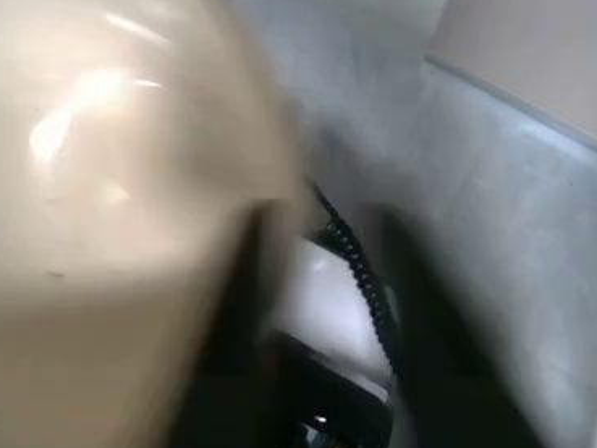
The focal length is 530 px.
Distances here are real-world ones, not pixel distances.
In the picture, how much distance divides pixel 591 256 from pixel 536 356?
150 mm

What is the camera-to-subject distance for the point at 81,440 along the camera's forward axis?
0.506 ft

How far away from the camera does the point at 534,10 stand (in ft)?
1.984

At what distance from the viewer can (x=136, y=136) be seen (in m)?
0.187

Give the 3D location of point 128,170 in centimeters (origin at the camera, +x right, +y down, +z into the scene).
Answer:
(-6.1, -1.9, 19.1)

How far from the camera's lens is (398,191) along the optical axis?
729 millimetres

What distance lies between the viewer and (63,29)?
0.575 ft

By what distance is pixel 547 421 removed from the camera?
2.269ft

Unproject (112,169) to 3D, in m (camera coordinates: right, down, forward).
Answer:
(-0.067, -0.020, 0.192)

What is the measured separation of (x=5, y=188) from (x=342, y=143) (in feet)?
1.914

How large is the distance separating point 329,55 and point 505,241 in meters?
0.350

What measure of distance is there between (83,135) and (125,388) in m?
0.091

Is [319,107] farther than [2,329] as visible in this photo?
Yes

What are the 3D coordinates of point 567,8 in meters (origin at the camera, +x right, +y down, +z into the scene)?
(0.303, -0.242, 0.600)

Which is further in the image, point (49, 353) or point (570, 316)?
point (570, 316)

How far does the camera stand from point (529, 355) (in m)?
0.698

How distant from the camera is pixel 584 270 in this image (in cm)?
69.4

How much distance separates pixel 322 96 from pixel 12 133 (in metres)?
0.591

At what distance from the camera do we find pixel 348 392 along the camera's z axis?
531 millimetres
